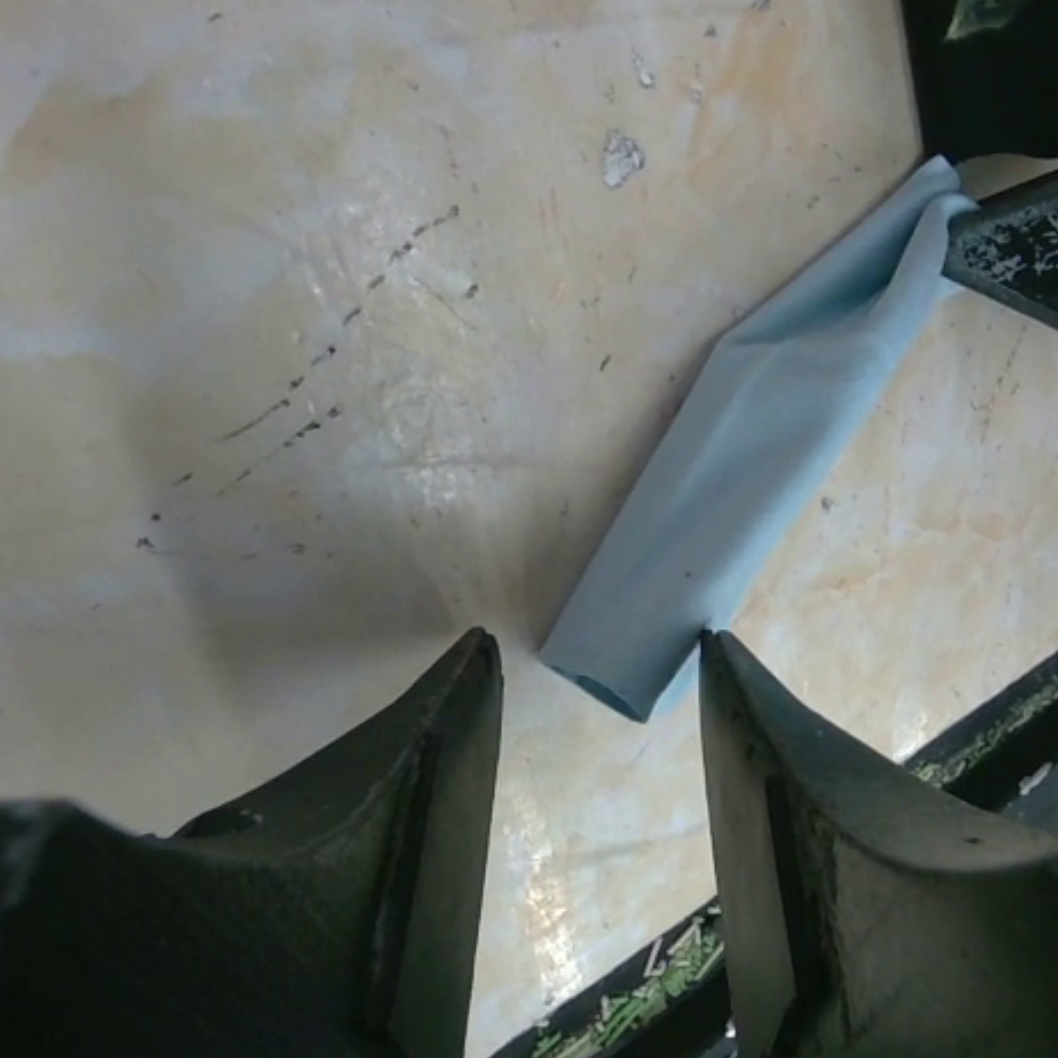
1. How wide is the small light-blue cloth from the gripper's point of view? No need to be exact.
Approximately 0.03 meters.
